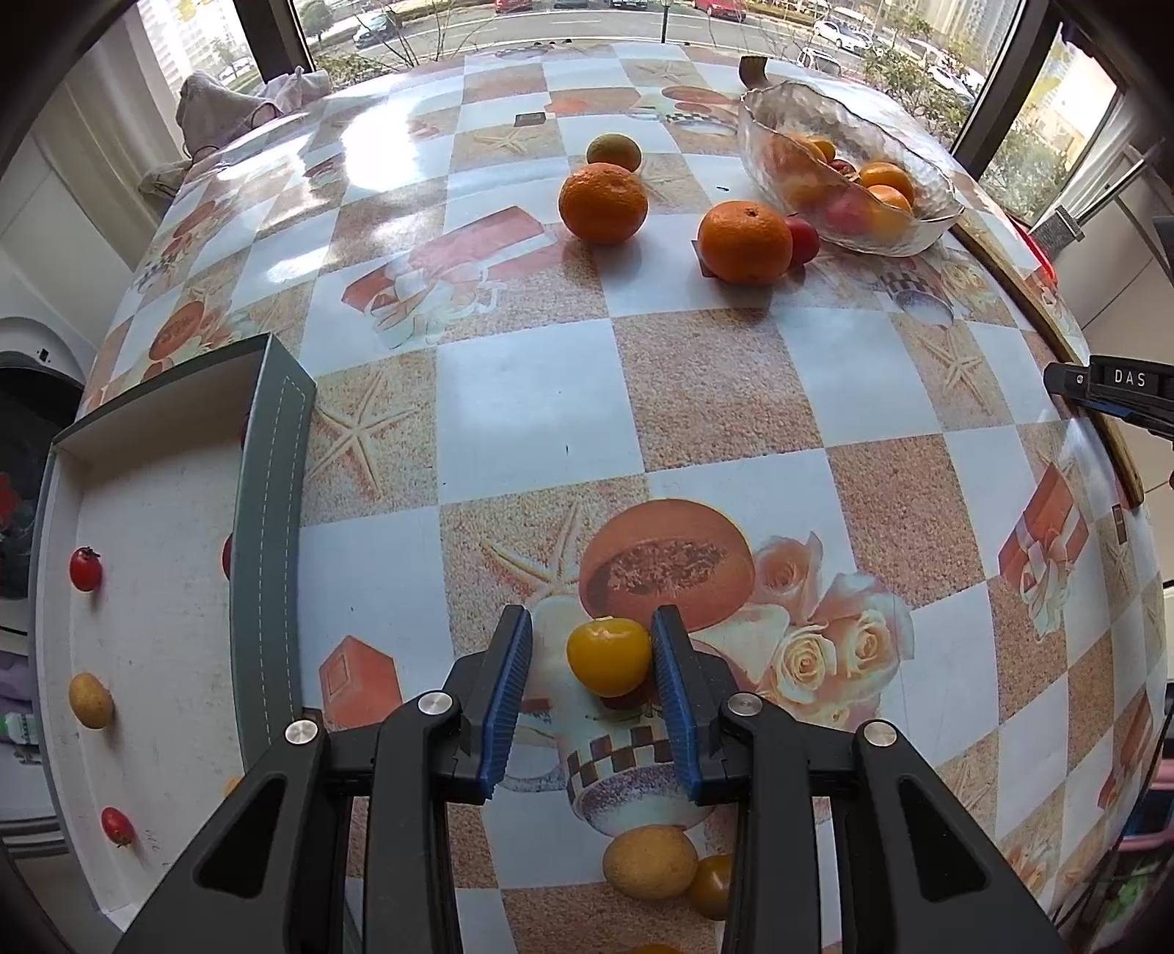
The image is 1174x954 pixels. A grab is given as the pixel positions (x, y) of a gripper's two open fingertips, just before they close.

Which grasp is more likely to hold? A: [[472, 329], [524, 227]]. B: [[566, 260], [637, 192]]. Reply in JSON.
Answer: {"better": "B", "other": "misses"}

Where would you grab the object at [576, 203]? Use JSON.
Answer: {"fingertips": [[535, 222], [670, 226]]}

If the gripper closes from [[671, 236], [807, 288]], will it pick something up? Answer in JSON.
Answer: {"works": true}

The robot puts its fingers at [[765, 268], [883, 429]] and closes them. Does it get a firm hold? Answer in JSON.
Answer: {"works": false, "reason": "finger_hits_object"}

